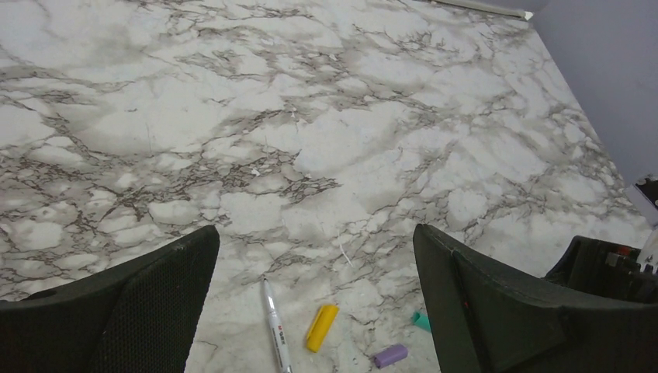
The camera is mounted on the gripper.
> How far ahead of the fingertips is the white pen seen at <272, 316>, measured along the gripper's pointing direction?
18 mm
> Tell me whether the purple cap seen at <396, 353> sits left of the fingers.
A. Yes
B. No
B. No
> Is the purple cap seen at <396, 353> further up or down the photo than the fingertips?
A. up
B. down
B. down
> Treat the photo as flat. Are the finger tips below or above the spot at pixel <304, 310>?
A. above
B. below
A. above
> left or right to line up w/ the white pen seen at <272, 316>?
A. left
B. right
A. left
